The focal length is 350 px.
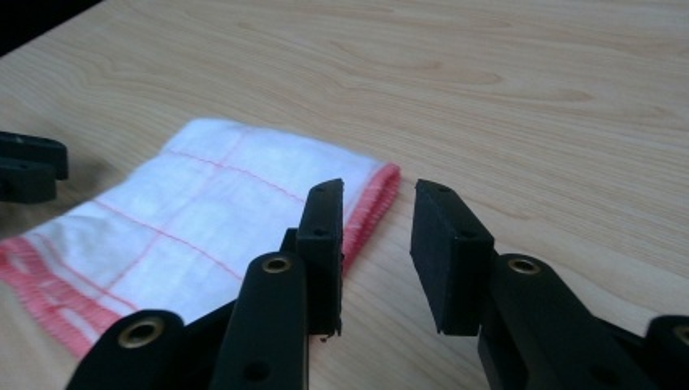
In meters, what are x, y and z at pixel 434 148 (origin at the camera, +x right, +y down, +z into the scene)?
(0.051, -0.026, 0.198)

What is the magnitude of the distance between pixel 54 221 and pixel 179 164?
0.064 meters

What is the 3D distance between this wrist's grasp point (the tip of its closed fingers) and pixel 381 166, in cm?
6.7

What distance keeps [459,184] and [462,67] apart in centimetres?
10.1

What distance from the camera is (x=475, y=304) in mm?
77

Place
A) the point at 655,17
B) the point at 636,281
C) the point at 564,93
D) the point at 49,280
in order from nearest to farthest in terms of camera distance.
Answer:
the point at 636,281
the point at 49,280
the point at 564,93
the point at 655,17

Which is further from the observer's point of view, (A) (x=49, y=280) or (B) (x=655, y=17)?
(B) (x=655, y=17)

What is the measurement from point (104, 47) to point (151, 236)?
1.050 ft

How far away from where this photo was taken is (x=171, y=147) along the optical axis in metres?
0.215

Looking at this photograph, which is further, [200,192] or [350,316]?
[200,192]

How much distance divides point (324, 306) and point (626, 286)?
0.129 meters

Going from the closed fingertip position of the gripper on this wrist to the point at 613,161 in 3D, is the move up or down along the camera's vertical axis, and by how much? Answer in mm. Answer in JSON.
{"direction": "up", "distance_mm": 23}

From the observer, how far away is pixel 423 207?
9.6cm

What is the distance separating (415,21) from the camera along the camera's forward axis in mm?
286

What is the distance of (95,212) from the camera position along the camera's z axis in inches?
7.08

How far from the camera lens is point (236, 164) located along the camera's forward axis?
0.191 metres

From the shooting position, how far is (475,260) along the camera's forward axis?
0.244 ft

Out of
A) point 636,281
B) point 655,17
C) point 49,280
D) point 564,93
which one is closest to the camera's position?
point 636,281

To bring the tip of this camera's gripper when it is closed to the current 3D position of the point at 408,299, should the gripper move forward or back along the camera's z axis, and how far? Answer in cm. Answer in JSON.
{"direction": "forward", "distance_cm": 3.7}

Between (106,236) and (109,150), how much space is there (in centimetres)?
11.8

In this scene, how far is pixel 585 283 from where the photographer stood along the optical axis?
139mm

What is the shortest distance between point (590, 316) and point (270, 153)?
161mm

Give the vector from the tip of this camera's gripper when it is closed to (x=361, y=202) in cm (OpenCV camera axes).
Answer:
(-0.1, -0.3, 5.0)

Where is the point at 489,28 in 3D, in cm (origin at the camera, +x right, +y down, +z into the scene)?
(10.8, -12.3, 26.0)

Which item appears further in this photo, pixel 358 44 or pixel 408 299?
pixel 358 44

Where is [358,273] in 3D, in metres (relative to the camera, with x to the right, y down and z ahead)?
(0.007, 0.036, 0.161)

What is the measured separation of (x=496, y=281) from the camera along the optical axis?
0.069m
